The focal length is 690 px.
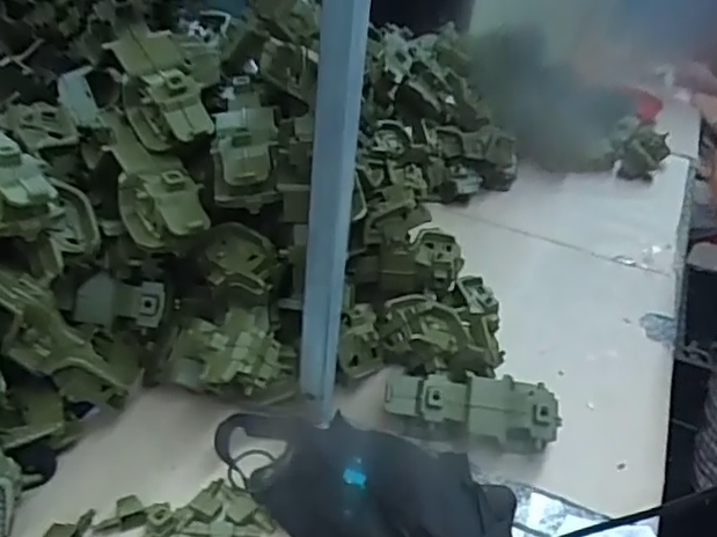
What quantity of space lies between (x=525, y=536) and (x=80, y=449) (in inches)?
17.94

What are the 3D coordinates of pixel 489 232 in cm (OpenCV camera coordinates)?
(22.2, -6.2, 117.8)

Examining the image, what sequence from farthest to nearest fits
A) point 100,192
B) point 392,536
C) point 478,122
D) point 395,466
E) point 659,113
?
point 659,113 → point 478,122 → point 100,192 → point 395,466 → point 392,536

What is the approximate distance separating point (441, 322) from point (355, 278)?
0.157 meters

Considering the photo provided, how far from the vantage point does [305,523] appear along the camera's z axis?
0.620 m

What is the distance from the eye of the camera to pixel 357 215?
0.800 m

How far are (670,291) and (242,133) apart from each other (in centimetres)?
75.2

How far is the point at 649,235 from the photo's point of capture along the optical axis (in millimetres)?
1240

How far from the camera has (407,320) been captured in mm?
750

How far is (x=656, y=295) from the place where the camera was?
1072mm

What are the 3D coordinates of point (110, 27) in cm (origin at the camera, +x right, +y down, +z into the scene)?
(-25.9, -25.3, 72.1)

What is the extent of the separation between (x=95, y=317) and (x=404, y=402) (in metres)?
0.346

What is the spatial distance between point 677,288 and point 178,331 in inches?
30.91

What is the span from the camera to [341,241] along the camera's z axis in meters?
0.675

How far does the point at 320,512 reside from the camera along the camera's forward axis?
605 millimetres

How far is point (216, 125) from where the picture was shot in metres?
0.705

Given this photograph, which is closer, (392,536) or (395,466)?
(392,536)

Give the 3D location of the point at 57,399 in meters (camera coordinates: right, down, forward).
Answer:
(-0.292, 0.127, 0.668)

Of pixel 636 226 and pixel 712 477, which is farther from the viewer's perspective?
pixel 636 226

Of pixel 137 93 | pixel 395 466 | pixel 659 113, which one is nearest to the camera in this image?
pixel 395 466

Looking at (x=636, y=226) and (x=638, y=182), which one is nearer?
(x=636, y=226)

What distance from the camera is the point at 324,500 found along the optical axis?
599 mm

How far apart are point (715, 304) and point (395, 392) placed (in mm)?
1110
